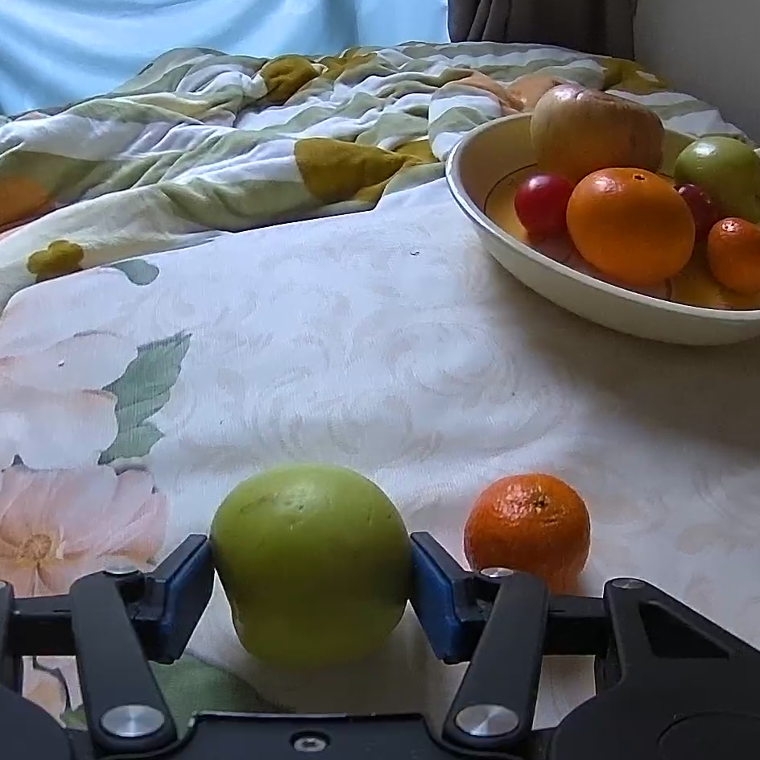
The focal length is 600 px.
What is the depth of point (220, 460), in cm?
20.2
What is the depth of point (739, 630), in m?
0.135
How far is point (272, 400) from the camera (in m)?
0.218
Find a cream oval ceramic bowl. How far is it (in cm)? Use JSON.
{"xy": [499, 149], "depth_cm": 29.0}
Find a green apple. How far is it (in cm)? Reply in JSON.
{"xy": [311, 548], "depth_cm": 12.2}
